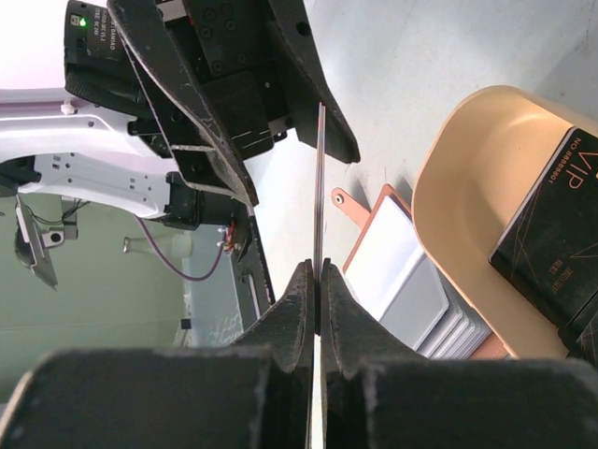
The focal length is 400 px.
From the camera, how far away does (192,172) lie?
0.234 metres

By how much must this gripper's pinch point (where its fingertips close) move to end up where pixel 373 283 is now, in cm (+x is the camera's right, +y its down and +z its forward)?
(5.6, 3.3, 19.0)

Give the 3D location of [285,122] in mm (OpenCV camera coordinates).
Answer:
(-8, -64, 253)

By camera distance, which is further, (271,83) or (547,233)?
(271,83)

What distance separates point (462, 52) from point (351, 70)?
0.156m

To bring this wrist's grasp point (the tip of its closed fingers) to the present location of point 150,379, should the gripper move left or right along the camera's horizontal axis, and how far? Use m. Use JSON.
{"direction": "left", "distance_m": 0.019}

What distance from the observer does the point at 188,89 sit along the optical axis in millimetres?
194

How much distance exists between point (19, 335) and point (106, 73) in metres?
1.797

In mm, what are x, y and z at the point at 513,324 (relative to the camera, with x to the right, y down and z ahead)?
(108, 50, 195)

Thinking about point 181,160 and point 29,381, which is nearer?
point 29,381

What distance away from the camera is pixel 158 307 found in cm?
172.7

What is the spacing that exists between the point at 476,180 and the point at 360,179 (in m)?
0.149

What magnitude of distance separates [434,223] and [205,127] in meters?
0.149

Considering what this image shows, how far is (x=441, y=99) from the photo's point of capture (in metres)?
0.294

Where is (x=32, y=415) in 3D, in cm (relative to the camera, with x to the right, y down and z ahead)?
(-2.0, 1.4, 3.1)

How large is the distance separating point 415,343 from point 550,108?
16.2 cm

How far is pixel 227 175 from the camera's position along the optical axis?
20.3 centimetres

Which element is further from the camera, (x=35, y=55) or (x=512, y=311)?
(x=35, y=55)

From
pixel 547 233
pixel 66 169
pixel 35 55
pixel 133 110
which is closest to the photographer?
pixel 547 233

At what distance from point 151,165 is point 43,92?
238 millimetres

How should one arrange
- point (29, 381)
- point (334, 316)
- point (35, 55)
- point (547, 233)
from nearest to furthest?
point (29, 381) < point (334, 316) < point (547, 233) < point (35, 55)

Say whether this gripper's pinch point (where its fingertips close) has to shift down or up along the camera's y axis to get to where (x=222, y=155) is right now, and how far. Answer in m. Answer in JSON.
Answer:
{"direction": "up", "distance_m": 0.049}

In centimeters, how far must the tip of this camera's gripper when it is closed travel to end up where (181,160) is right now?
12.5

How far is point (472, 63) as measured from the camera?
26.8cm

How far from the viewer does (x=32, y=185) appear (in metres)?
0.477

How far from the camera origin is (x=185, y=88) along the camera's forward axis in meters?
0.194

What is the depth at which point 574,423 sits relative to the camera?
0.029m
